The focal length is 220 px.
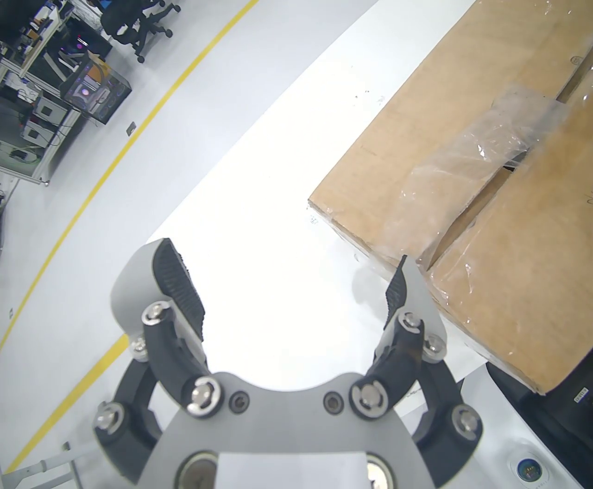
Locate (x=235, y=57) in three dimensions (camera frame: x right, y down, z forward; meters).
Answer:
(-0.381, -1.357, 1.522)

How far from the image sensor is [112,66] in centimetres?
237.9

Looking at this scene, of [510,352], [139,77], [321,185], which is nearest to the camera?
[510,352]

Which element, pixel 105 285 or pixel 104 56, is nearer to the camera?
pixel 105 285

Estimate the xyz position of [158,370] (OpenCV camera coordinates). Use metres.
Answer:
(-0.041, 0.039, 0.067)

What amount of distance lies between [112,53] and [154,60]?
116.7cm

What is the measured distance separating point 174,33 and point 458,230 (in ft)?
9.76

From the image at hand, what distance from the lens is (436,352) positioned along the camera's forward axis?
0.253 feet

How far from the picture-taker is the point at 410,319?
0.08 metres

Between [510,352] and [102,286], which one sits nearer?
[510,352]

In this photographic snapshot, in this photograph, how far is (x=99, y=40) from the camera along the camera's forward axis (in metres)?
2.41

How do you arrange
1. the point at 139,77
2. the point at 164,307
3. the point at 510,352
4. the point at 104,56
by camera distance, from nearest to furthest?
the point at 164,307
the point at 510,352
the point at 139,77
the point at 104,56

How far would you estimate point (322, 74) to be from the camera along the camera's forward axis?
451mm

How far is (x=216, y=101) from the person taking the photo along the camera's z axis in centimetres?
150.6

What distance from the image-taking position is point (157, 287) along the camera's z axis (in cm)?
8.5

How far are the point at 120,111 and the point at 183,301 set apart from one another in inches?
113.12

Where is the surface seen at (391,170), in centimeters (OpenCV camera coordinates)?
(9.4, -6.9, 19.8)

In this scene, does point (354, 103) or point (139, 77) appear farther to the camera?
point (139, 77)

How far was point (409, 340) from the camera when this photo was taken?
0.248 ft

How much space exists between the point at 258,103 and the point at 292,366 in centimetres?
148.0

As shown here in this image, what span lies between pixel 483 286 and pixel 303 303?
0.26 meters

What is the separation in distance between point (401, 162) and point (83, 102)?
2.96 m

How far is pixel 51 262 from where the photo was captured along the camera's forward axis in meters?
2.05
